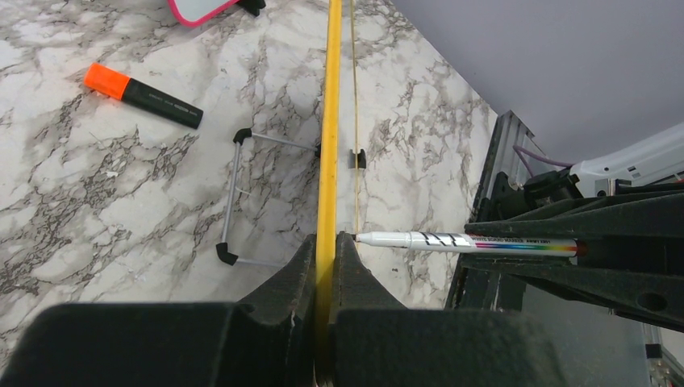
<question>In this wrist photo, which way must the orange cap at <103, 80> be shifted sideways to sit at the horizontal centre?</question>
<answer>Right</answer>
<question>Gripper fingertips to the yellow strip at <331, 102>, straight line: more than 0.08 m? Write 1 for yes and 0 for no.</question>
<answer>0</answer>
<question>Would carrying the orange cap at <103, 80> to the yellow strip at <331, 102> move it farther from the camera or closer to the camera?</question>
<answer>Closer</answer>
